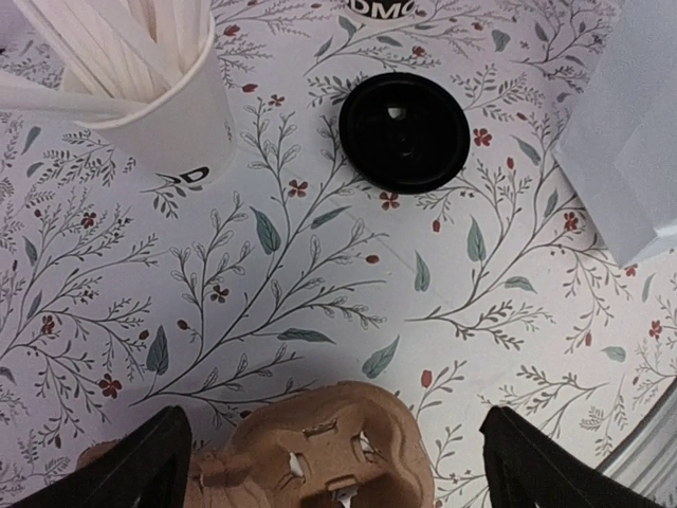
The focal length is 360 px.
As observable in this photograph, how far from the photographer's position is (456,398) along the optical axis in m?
0.212

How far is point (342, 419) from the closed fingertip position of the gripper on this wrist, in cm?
12.3

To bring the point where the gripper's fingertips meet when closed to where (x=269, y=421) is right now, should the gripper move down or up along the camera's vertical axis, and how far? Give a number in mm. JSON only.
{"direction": "down", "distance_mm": 37}

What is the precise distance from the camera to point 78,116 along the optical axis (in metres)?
0.115

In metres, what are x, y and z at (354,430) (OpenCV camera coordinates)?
(0.012, 0.112, 0.204)

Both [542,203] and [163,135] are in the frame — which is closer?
[163,135]

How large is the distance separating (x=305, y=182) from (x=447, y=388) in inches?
6.56

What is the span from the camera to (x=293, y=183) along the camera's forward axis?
0.242 meters

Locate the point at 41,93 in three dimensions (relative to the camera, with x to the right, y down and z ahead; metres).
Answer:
(-0.104, -0.055, 0.090)

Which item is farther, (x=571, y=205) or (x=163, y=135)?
(x=571, y=205)

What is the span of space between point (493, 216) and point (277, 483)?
0.223 meters

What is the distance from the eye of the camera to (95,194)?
239 mm

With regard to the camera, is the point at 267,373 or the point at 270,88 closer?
the point at 267,373

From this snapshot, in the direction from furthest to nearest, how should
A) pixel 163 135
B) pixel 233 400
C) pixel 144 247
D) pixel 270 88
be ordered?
pixel 270 88, pixel 144 247, pixel 233 400, pixel 163 135

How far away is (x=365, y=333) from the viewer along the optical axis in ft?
0.725

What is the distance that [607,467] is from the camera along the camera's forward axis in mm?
196

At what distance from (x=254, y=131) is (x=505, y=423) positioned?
0.239 m

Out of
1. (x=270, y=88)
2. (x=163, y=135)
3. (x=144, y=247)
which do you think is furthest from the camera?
(x=270, y=88)

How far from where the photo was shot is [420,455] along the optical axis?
161 mm

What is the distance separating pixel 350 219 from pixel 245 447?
154 millimetres

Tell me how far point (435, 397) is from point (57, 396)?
0.279 meters

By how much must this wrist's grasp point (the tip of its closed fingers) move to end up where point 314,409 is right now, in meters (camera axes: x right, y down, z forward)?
(-0.011, 0.029, 0.075)

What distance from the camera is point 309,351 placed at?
0.218 metres

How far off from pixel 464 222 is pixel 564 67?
21.2 centimetres

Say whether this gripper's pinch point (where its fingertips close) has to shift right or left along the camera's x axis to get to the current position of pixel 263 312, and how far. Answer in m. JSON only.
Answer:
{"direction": "left", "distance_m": 0.046}

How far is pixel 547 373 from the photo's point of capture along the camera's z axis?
0.705ft

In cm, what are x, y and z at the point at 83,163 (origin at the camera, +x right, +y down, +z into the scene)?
(-21.1, -7.1, 24.5)
